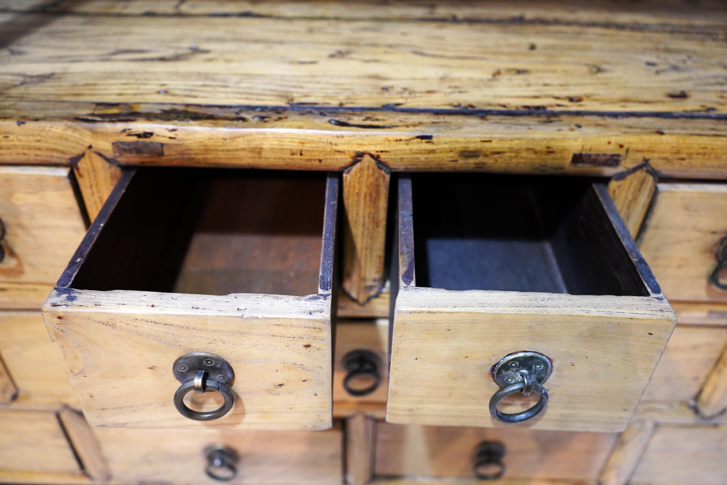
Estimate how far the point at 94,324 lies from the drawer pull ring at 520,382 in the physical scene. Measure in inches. 11.4 in
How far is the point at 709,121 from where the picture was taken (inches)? 23.0 in
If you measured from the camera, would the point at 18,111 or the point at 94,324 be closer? the point at 94,324
